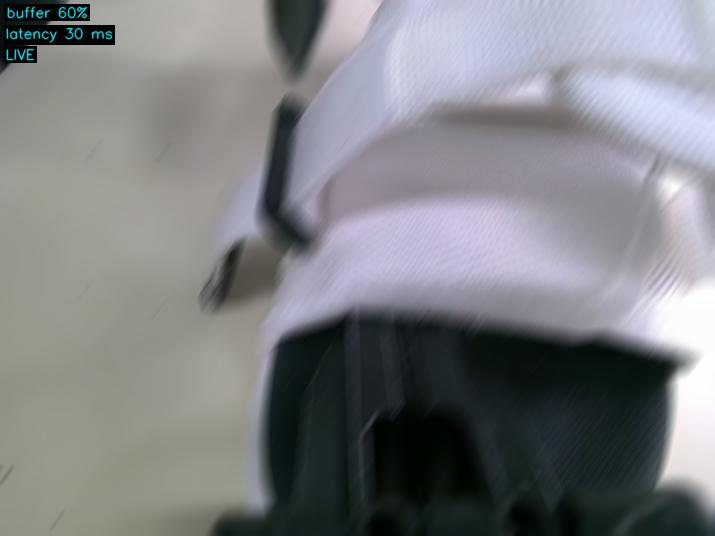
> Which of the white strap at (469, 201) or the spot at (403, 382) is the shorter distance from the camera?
the spot at (403, 382)
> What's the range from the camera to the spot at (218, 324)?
approximately 12.2 centimeters
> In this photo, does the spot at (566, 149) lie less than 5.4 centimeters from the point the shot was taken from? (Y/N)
N
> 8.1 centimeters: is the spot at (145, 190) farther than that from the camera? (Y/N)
Y
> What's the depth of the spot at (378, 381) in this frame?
approximately 6.3 centimeters
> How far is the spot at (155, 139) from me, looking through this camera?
approximately 17.5 centimeters
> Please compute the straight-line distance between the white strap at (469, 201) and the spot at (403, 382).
approximately 4.0 centimeters
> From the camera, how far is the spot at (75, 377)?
approximately 10.7 centimeters
